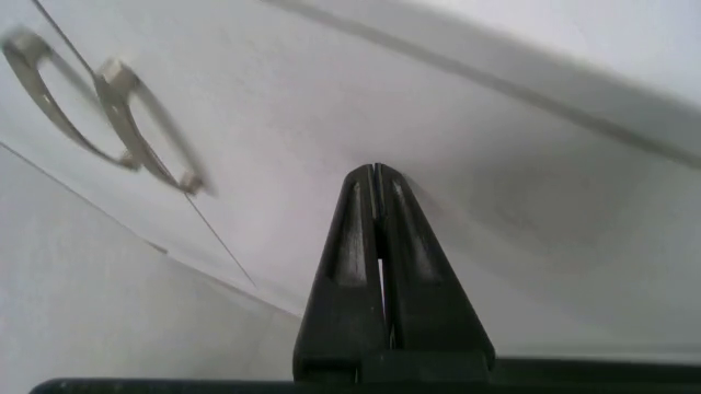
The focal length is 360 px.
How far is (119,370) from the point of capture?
2.591 feet

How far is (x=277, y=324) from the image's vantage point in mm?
826

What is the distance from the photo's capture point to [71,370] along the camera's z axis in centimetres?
78.3

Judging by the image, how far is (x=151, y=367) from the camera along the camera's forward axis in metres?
0.801

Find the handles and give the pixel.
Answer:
[124,114]
